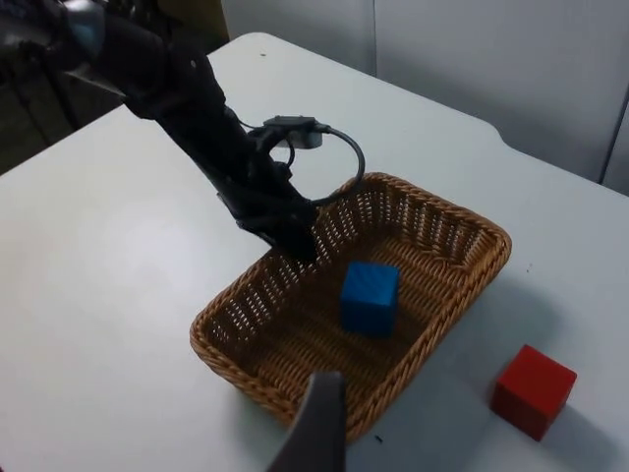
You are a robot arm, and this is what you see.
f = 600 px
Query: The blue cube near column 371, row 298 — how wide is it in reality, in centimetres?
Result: 5.3
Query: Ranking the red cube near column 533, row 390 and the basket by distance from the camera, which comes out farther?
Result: basket
